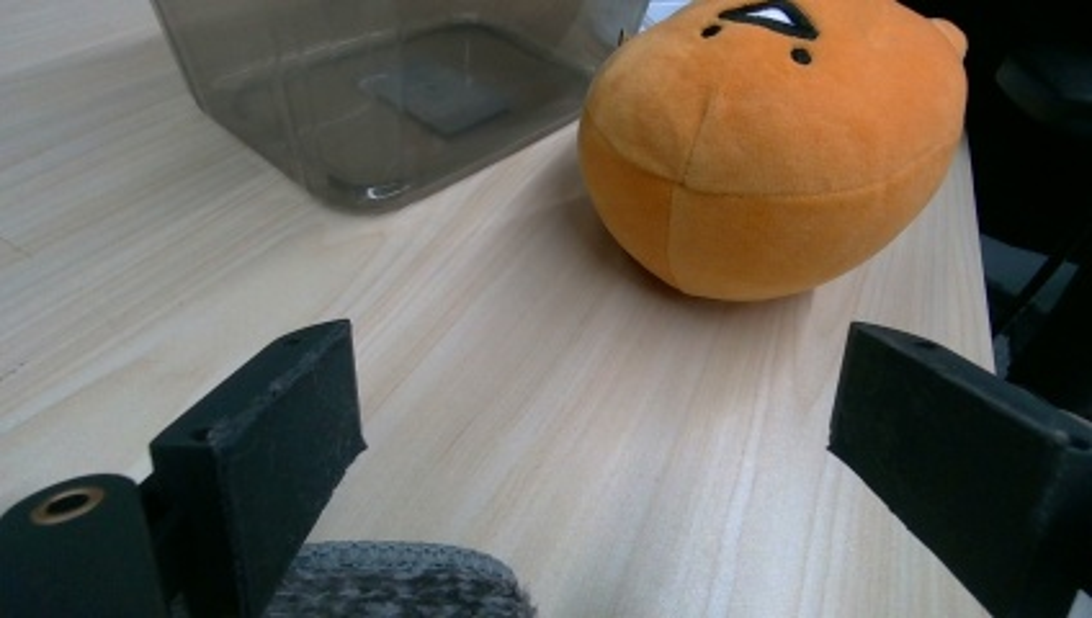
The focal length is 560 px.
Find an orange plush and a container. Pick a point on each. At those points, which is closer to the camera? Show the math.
Orange plush: at (771, 122), depth ≈ 15.0 cm
Container: at (379, 93), depth ≈ 18.5 cm
Compare the depths: 15.0 < 18.5
Closer: orange plush
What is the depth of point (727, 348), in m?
0.205
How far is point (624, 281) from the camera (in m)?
0.221
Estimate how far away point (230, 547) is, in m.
0.062
